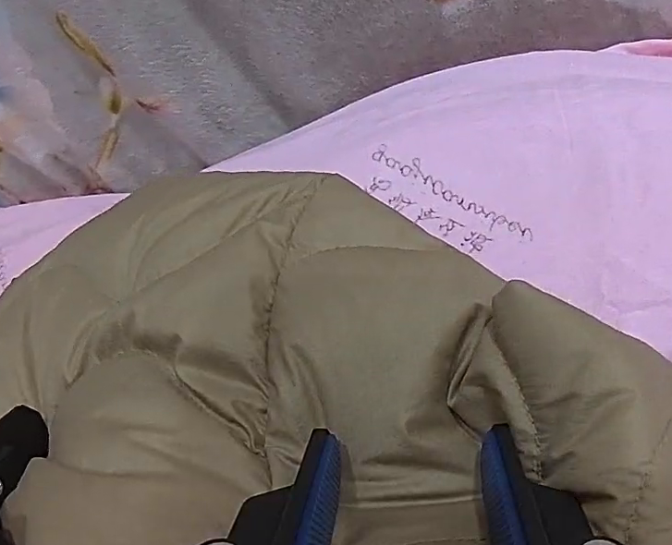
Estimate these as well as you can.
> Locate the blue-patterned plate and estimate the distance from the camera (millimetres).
I can't find the blue-patterned plate in this picture.
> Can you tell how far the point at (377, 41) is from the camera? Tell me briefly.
It's about 369 millimeters away.
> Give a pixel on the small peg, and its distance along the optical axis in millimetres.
This photo doesn't show any small peg.
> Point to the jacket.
(248, 335)
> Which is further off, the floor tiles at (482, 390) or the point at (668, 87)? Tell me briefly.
I don't see the floor tiles anywhere in the frame.
